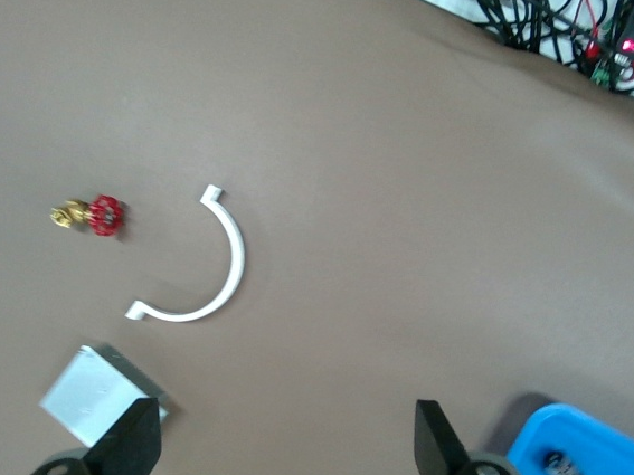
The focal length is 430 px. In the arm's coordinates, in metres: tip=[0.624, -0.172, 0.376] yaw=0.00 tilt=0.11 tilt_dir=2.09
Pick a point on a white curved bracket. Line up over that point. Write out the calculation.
White curved bracket: pixel (138, 310)
Spot straight below the gripper: (324, 312)
Offset right in the image ≈ -0.231 m
Offset up in the image ≈ 0.007 m
Image right, in the arm's axes = (cos(yaw), sin(yaw)) = (cos(0.00), sin(0.00)) = (1.000, 0.000)
Image up, in the arm's axes = (-sin(yaw), cos(yaw)) = (0.000, 1.000)
Move = offset right × image right + offset up × image up = -0.231 × (1.000, 0.000) + 0.007 × (0.000, 1.000) = (-0.231, 0.007) m
Target = tip + move = (0.624, -0.172) + (-0.231, 0.007) = (0.393, -0.165) m
Distance to move = √((-0.231)² + 0.007²) = 0.231 m
Lined up before the move (within 0.02 m)? 0.231 ≥ 0.02, so no
